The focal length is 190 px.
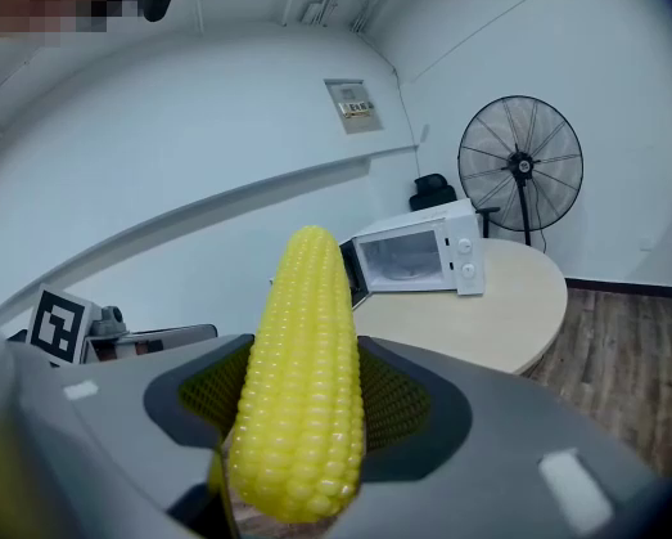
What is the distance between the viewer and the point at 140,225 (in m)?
0.837

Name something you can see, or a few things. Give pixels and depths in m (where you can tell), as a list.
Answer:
- standing fan (521,166)
- corn (305,371): 0.073 m

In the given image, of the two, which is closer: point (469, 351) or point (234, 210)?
point (469, 351)

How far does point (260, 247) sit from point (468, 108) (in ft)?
6.748

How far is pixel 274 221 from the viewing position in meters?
1.352

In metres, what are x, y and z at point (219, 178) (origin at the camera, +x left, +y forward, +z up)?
(0.738, 1.011, 0.576)

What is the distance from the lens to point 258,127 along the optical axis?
3.478ft

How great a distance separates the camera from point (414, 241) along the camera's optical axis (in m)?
0.901

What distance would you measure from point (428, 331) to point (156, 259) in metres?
1.579

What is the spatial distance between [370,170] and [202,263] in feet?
5.156

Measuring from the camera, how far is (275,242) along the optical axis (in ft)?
4.514

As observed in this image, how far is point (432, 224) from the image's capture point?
567 mm

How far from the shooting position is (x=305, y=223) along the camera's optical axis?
4.777ft

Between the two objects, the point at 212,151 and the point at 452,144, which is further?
the point at 452,144

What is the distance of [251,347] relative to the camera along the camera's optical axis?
8.0 cm

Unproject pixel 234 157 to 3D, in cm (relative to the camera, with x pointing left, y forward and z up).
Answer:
(65.2, 103.0, 72.8)

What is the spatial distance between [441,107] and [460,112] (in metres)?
0.198

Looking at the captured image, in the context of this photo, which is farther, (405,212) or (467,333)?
(405,212)
